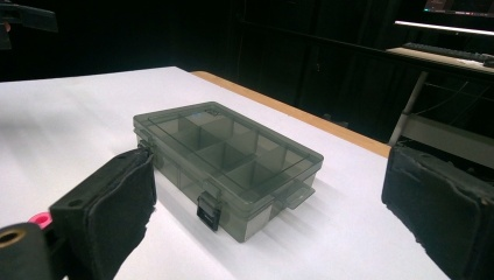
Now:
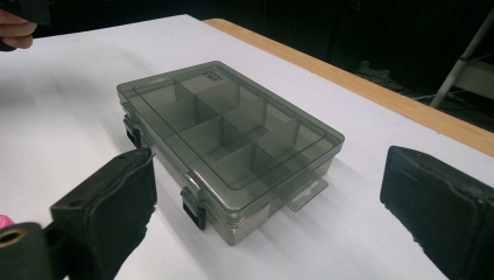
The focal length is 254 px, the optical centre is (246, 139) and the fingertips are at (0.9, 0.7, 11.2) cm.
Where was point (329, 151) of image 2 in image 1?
[311, 167]
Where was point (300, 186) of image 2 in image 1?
[293, 191]
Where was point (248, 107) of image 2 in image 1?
[242, 138]
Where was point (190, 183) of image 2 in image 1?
[210, 187]
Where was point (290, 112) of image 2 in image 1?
[278, 140]
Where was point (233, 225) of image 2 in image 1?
[247, 218]
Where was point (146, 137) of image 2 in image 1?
[160, 158]
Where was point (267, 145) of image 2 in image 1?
[264, 162]
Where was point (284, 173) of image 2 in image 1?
[280, 181]
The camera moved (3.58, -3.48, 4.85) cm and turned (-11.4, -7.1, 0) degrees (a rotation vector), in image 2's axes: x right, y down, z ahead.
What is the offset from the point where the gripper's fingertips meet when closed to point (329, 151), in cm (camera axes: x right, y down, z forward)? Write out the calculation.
Same point in image 1: (311, 167)
Lens distortion: small
Corrected for the turn = (311, 167) rotated by (11.4, 7.1, 0) degrees = (346, 116)
Shift in y = 116 − 151 = -35 px
Pixels from centre = 116 − 139 = -23 px
Depth = (focal length × move down − pixels from centre × move ahead) ÷ shift = (254 × (-3.48) − (-23) × 4.85) ÷ (-35) = (-883.92 − (-111.55)) ÷ (-35) = -772.37 ÷ (-35) = 22.1 cm
Right of the camera = (x − centre x) × depth ÷ focal length = (329 − 246) × 22.1 ÷ 254 = 7.2 cm
Down from the camera = (y − centre y) × depth ÷ focal length = (151 − 139) × 22.1 ÷ 254 = 1.0 cm
Offset = (right, down, depth) − fingertips = (7.2, 1.0, 22.1) − (0.9, 0.7, 11.2) = (6.3, 0.3, 10.9) cm
If I closed now, would that point be between the fingertips? no
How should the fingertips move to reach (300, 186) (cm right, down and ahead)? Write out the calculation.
Same point in image 1: (293, 191)
Lens distortion: small
Corrected for the turn = (293, 191) rotated by (11.4, 7.1, 0) degrees = (325, 140)
Shift in y = 140 − 186 = -46 px
Pixels from centre = 140 − 139 = 1 px
Depth = (focal length × move down − pixels from centre × move ahead) ÷ shift = (254 × (-3.48) − 1 × 4.85) ÷ (-46) = (-883.92 − 4.85) ÷ (-46) = -888.77 ÷ (-46) = 19.3 cm
Right of the camera = (x − centre x) × depth ÷ focal length = (300 − 246) × 19.3 ÷ 254 = 4.1 cm
Down from the camera = (y − centre y) × depth ÷ focal length = (186 − 139) × 19.3 ÷ 254 = 3.6 cm
Offset = (right, down, depth) − fingertips = (4.1, 3.6, 19.3) − (0.9, 0.7, 11.2) = (3.2, 2.9, 8.1) cm
If I closed now, would that point be between the fingertips? no
